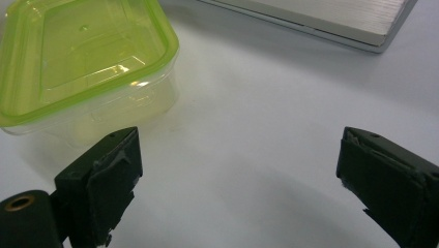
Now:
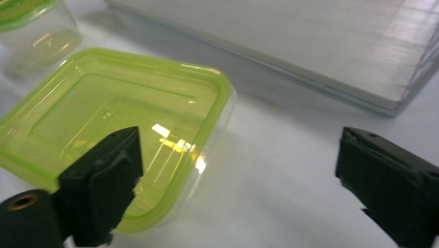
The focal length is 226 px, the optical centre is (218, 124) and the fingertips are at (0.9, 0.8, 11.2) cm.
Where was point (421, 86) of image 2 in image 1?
[407, 12]
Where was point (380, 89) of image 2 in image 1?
[367, 26]
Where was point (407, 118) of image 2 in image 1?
[393, 55]
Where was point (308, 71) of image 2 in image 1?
[297, 15]
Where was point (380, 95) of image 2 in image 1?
[367, 31]
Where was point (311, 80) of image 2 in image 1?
[300, 24]
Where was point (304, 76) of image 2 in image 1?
[294, 22]
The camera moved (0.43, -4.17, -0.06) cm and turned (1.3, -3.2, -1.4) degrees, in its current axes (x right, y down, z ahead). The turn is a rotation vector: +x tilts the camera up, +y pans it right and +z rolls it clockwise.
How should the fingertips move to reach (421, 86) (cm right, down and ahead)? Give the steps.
In image 1: (407, 12)
Lens distortion: small
Without the rotation = (407, 12) rotated by (-1.3, 3.2, 1.4) degrees = (430, 18)
Shift in y = 18 - 86 = -68 px
Pixels from centre = 18 - 124 = -106 px
Depth = (focal length * move down - pixels from centre * move ahead) / shift = (226 * (-4.17) - (-106) * (-0.06)) / (-68) = (-942.42 - 6.36) / (-68) = -948.78 / (-68) = 14.0 cm
Right of the camera ≈ 12.8 cm
Down from the camera ≈ -2.4 cm
Offset = (right, down, depth) - fingertips = (12.8, -2.4, 14.0) - (0.9, 0.8, 11.2) = (11.9, -3.2, 2.8) cm
Between the fingers? no
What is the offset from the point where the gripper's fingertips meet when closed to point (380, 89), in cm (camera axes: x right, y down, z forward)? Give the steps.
In image 1: (367, 26)
Lens distortion: small
Without the rotation = (367, 26) rotated by (-1.3, 3.2, 1.4) degrees = (387, 32)
Shift in y = 32 - 89 = -57 px
Pixels from centre = 32 - 124 = -92 px
Depth = (focal length * move down - pixels from centre * move ahead) / shift = (226 * (-4.17) - (-92) * (-0.06)) / (-57) = (-942.42 - 5.52) / (-57) = -947.94 / (-57) = 16.6 cm
Right of the camera ≈ 12.1 cm
Down from the camera ≈ -2.6 cm
Offset = (right, down, depth) - fingertips = (12.1, -2.6, 16.6) - (0.9, 0.8, 11.2) = (11.2, -3.4, 5.4) cm
Between the fingers? no
